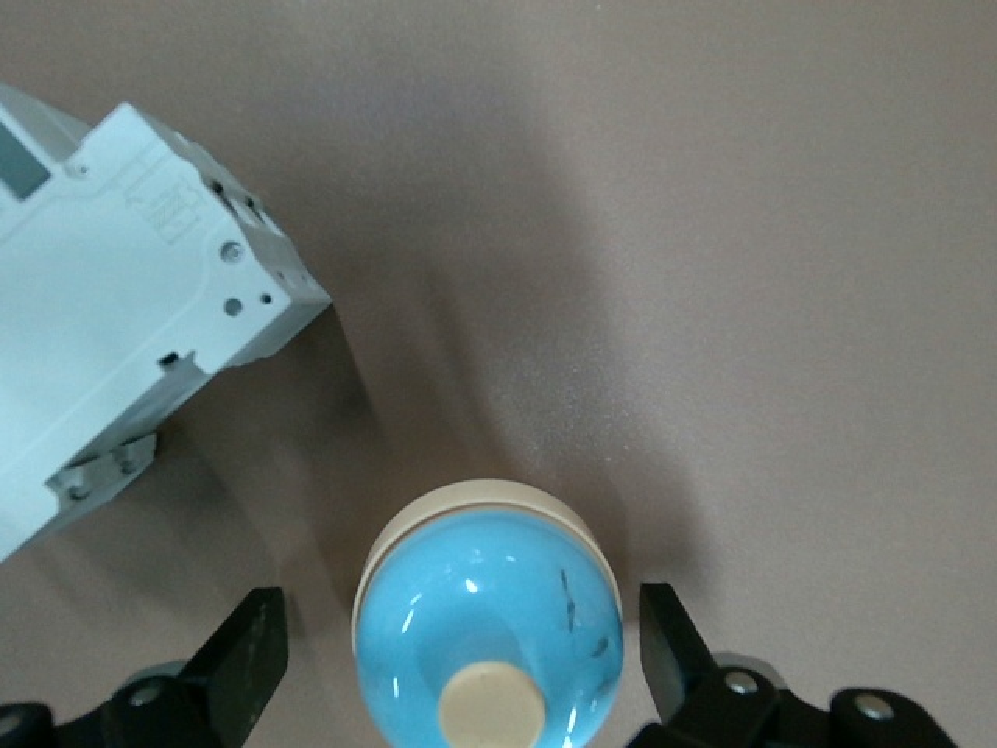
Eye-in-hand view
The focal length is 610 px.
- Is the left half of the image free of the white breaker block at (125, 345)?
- no
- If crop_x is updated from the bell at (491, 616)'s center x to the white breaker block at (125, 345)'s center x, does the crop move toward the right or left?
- left
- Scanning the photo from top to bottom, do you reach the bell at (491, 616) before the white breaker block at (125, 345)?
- no
